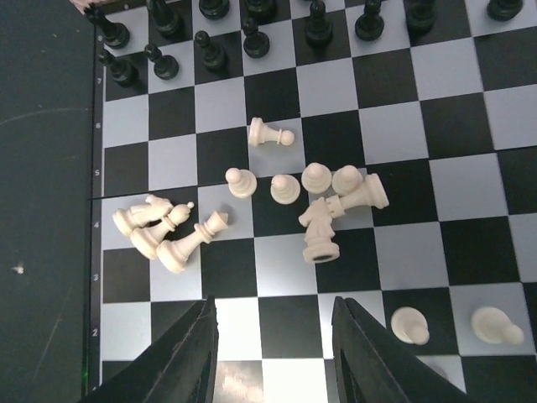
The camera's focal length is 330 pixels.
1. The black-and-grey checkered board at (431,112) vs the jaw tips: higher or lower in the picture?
Higher.
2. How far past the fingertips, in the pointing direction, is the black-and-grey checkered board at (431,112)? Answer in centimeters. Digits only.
10.4
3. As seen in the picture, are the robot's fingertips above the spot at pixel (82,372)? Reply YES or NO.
YES.
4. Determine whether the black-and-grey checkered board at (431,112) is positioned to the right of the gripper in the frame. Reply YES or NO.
YES.
